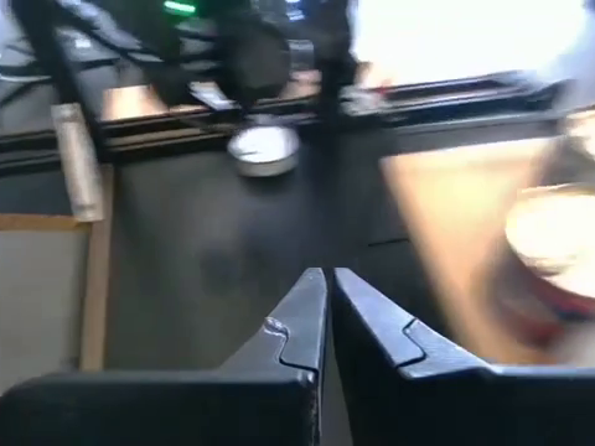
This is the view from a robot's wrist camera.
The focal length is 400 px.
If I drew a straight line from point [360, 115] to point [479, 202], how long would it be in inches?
Close to 12.6 inches.
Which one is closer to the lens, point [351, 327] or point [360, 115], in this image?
Point [351, 327].
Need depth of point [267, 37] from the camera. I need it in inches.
Estimated at 15.4 inches.
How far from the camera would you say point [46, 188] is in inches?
Depth: 22.9 inches.
